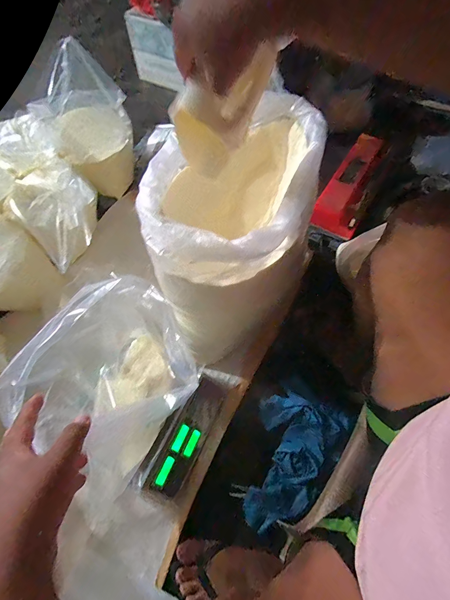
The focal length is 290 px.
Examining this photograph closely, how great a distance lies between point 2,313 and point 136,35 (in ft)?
4.29

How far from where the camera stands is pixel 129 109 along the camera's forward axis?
4.063 ft

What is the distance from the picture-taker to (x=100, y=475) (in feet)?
1.78

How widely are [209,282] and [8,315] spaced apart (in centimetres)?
69.8

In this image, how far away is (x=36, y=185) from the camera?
85.0 cm

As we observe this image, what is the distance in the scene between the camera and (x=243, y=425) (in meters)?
0.72

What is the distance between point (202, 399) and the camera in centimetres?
70.6

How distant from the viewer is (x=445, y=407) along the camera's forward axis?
0.28 metres

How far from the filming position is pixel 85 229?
2.679 ft

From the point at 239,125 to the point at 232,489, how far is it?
720mm

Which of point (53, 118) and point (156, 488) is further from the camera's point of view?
point (53, 118)

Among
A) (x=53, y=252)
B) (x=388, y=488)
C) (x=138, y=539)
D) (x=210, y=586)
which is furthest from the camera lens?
(x=53, y=252)

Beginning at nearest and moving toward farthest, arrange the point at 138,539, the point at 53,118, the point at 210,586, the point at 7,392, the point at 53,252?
1. the point at 7,392
2. the point at 210,586
3. the point at 138,539
4. the point at 53,252
5. the point at 53,118

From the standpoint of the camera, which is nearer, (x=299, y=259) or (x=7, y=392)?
(x=7, y=392)

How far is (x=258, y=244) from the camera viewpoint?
40.1cm

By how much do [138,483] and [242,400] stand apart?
0.29 m

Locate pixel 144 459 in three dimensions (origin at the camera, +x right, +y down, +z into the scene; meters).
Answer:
(-0.165, 0.327, 0.598)

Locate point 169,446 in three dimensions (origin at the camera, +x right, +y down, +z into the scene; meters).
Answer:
(-0.122, 0.321, 0.640)

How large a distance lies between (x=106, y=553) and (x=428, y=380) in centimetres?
70.0

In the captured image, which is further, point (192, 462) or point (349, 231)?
point (349, 231)

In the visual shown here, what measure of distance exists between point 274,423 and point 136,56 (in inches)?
65.18

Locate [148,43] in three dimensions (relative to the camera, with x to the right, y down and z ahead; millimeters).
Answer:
(-336, -1127, 1282)

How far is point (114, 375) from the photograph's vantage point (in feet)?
2.07
